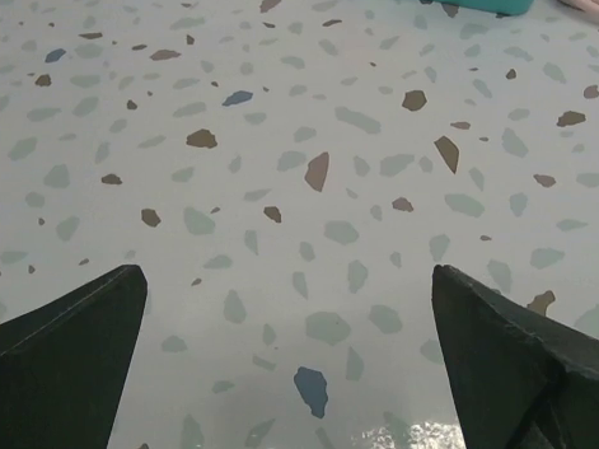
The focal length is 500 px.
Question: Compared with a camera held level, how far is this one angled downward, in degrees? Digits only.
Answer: 57

